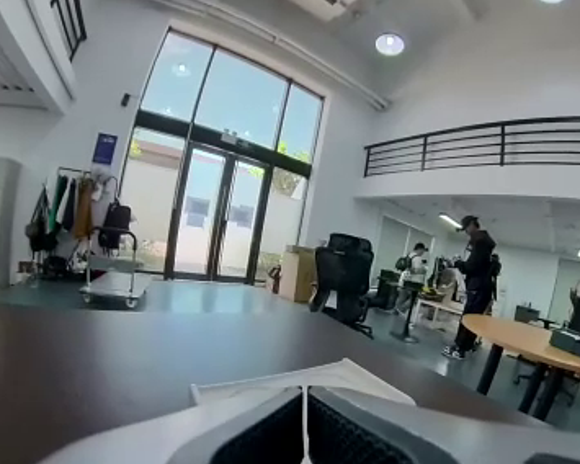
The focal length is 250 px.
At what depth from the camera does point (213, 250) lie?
4.58m

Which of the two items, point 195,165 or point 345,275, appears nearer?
point 345,275

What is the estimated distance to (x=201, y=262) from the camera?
176.58 inches

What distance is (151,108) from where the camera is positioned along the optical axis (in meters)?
3.81

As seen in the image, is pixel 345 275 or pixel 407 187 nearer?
pixel 345 275

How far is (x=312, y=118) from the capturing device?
217.80 inches

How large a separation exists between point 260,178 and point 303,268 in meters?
2.04

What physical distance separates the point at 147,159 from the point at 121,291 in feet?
7.91

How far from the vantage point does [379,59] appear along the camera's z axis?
17.770ft

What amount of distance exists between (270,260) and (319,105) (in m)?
3.79

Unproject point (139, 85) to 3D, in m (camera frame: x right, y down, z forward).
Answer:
(-2.397, -2.392, 3.447)

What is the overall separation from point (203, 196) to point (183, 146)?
37.91 inches

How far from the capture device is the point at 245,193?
191.23 inches

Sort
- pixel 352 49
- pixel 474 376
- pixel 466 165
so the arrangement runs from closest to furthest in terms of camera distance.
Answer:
pixel 474 376 → pixel 466 165 → pixel 352 49

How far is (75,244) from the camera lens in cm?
285.6

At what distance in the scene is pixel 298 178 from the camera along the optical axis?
5.41m

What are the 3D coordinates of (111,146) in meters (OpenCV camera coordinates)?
(-2.687, -1.361, 3.309)

